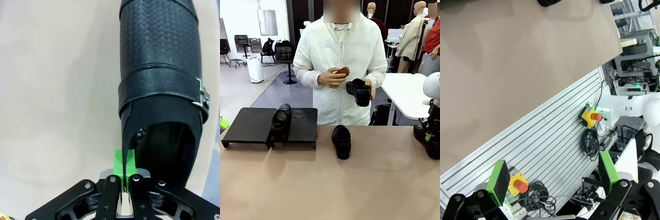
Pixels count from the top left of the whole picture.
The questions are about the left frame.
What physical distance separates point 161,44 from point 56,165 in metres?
0.255

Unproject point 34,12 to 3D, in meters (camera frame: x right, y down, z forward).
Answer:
(-0.108, -0.135, 0.187)

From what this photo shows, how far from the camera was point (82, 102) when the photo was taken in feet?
0.725

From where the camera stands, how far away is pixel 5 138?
278 millimetres

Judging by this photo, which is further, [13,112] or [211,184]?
[211,184]

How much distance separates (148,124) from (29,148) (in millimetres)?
249

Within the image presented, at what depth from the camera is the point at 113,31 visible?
0.594 ft

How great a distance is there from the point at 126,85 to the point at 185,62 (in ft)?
0.165

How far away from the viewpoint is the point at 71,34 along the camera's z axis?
191 mm

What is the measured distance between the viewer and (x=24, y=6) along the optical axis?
185mm

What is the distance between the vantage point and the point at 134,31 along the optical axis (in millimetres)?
119

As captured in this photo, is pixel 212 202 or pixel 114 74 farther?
pixel 212 202

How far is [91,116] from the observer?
22.6 cm

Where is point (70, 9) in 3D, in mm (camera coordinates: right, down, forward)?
(-51, -126, 180)

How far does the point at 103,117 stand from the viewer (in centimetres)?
22.3

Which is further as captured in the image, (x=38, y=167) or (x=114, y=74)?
(x=38, y=167)

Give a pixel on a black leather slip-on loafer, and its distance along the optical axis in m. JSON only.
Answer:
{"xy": [159, 69], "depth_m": 0.110}

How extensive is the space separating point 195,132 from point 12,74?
25.6 centimetres
